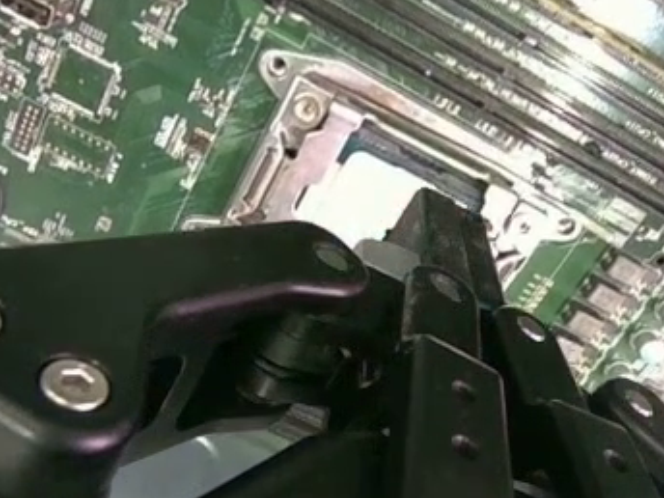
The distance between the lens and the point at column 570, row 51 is 201 millimetres.
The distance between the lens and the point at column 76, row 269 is 86 millimetres.
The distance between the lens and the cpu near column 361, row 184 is 216 millimetres.
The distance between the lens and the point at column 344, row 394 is 111 millimetres.
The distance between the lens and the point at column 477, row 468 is 79 millimetres.
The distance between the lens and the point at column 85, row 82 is 219 millimetres.
